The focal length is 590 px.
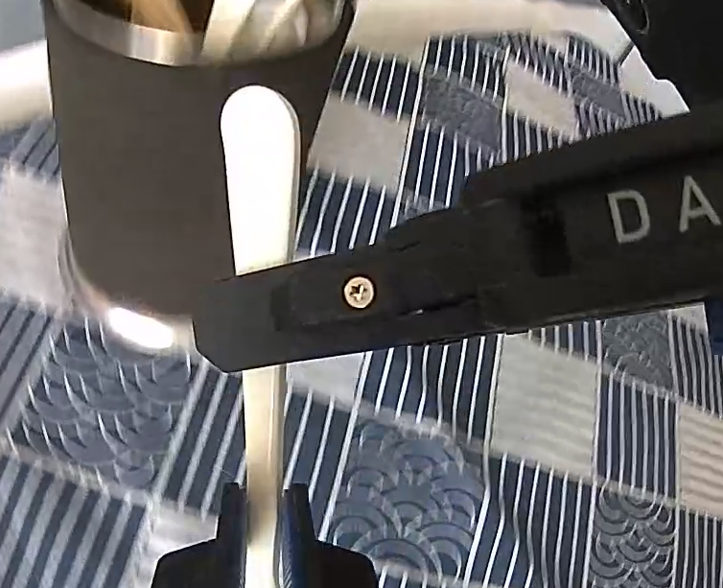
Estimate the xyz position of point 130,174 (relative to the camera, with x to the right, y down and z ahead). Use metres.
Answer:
(-0.074, -0.041, 0.181)

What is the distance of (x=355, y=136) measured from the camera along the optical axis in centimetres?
39.8

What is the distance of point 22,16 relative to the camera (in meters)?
0.32

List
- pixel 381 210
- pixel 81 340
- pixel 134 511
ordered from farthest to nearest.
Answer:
pixel 381 210
pixel 81 340
pixel 134 511

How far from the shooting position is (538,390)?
34.2 centimetres

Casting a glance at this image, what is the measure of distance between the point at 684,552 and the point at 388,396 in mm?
236

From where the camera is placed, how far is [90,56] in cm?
14.7

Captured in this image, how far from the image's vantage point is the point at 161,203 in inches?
7.61

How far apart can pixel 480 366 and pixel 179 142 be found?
0.22 meters

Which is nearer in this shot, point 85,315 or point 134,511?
point 134,511

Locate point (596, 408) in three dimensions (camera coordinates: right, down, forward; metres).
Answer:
(0.153, 0.068, 0.352)

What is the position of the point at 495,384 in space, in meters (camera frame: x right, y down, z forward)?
(0.078, 0.050, 0.332)

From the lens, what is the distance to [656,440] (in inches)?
14.13

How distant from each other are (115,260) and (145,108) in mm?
90

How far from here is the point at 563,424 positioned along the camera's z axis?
336 millimetres

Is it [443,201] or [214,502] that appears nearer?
[214,502]

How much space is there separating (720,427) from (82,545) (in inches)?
17.32

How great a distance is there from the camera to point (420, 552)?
0.27 m

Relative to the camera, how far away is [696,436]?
376mm

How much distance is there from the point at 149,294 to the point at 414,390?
147 millimetres

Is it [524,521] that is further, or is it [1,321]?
[524,521]

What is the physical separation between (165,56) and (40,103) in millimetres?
246

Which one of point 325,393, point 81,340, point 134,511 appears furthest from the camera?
point 325,393
